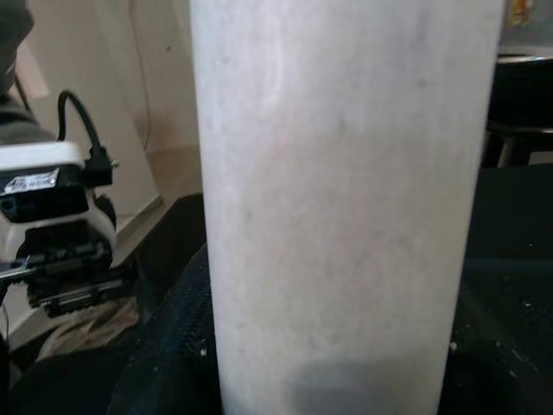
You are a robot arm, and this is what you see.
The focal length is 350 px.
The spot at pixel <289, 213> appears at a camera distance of 5 centimetres.
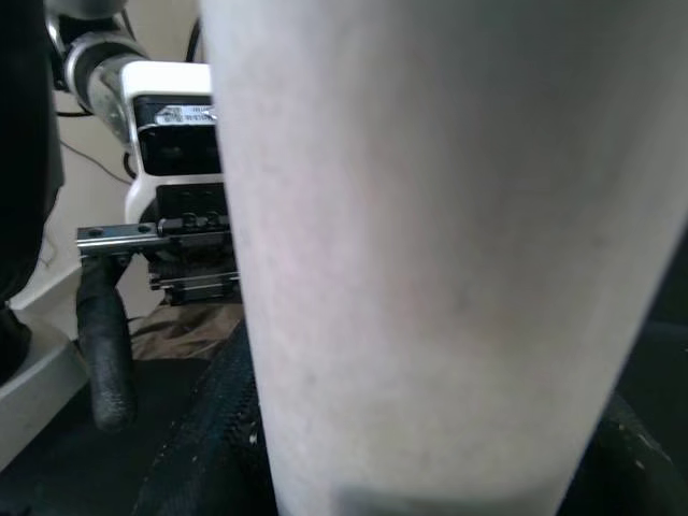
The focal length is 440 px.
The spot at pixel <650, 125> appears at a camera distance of 4 centimetres.
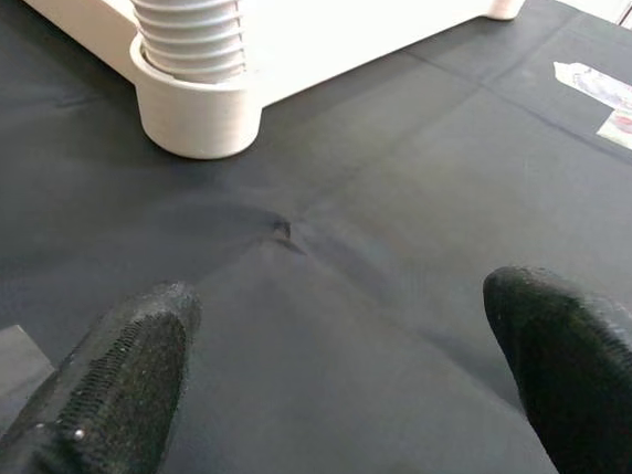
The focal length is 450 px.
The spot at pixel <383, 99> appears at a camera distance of 29 centimetres.
